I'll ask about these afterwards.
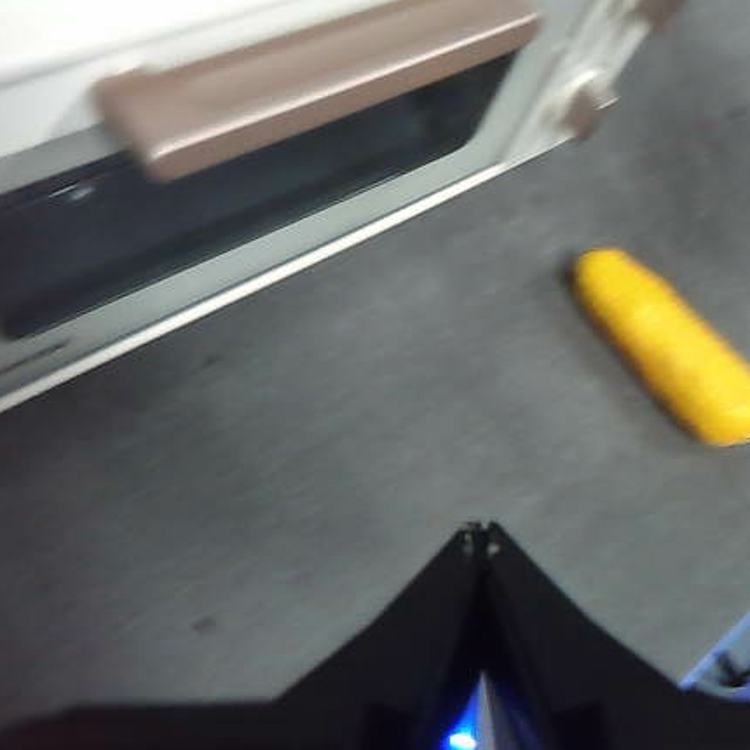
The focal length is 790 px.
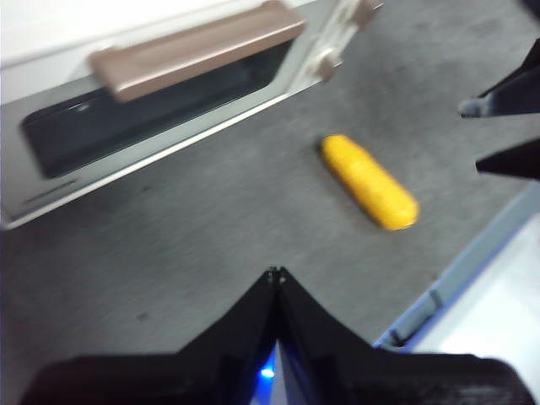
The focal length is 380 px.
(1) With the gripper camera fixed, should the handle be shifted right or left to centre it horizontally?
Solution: right
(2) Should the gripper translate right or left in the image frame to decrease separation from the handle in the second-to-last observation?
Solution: left
